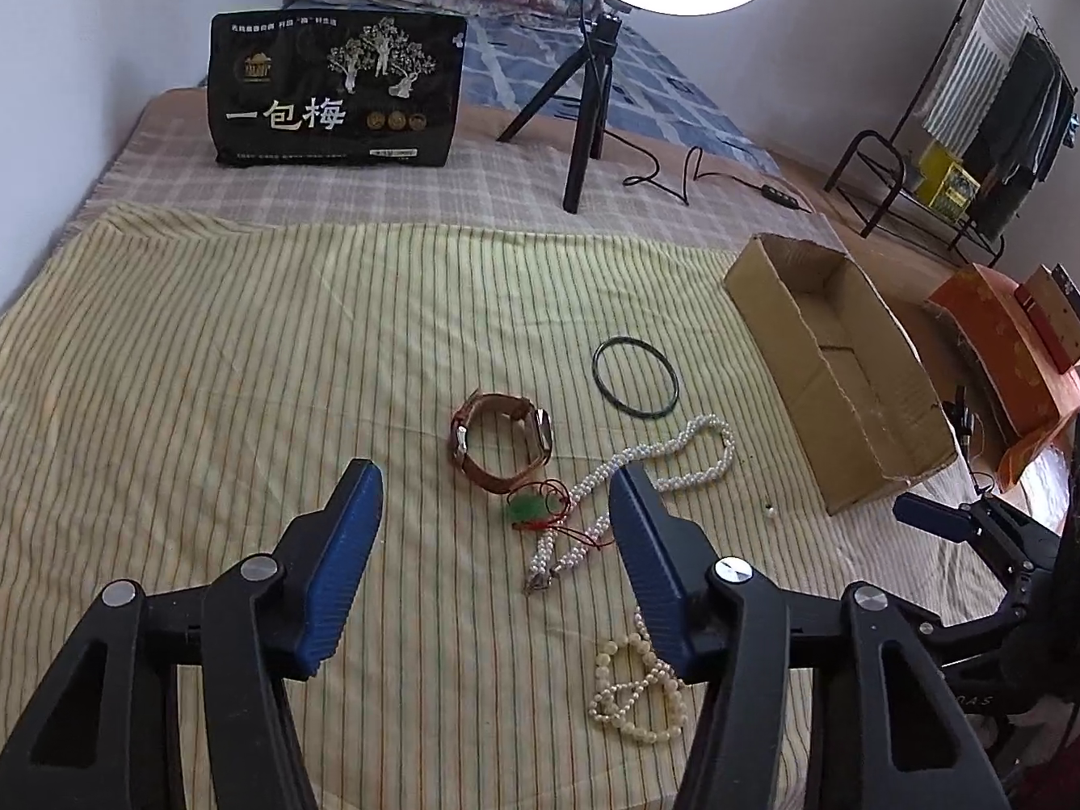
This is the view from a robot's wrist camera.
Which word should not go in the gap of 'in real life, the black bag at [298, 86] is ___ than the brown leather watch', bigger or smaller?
smaller
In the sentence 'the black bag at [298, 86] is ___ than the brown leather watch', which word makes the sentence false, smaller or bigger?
smaller
